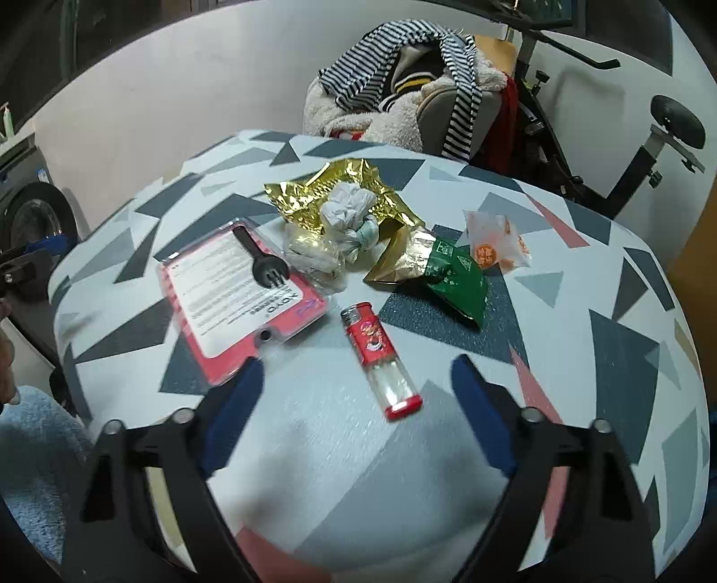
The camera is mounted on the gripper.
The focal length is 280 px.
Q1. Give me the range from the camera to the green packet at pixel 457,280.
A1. In camera coordinates, the green packet at pixel 457,280 has a depth of 7.5 inches.

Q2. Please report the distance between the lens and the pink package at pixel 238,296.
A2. The depth of the pink package at pixel 238,296 is 7.8 inches.

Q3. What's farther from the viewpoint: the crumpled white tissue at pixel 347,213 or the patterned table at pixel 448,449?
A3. Comparing how far the crumpled white tissue at pixel 347,213 and the patterned table at pixel 448,449 are from the camera, the farther is the crumpled white tissue.

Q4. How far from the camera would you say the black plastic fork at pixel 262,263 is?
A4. Seen from the camera, the black plastic fork at pixel 262,263 lies at a depth of 8.7 inches.

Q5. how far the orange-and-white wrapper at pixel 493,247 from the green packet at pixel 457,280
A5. The estimated distance from the green packet at pixel 457,280 to the orange-and-white wrapper at pixel 493,247 is 2.3 inches.

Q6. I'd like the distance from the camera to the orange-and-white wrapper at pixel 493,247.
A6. The z-distance from the camera to the orange-and-white wrapper at pixel 493,247 is 8.5 inches.

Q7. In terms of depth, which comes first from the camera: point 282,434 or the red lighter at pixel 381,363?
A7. Comparing point 282,434 and the red lighter at pixel 381,363, the smaller distance from the camera belongs to point 282,434.

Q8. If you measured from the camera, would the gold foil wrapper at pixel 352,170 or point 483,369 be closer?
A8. Of the gold foil wrapper at pixel 352,170 and point 483,369, the camera is closer to point 483,369.

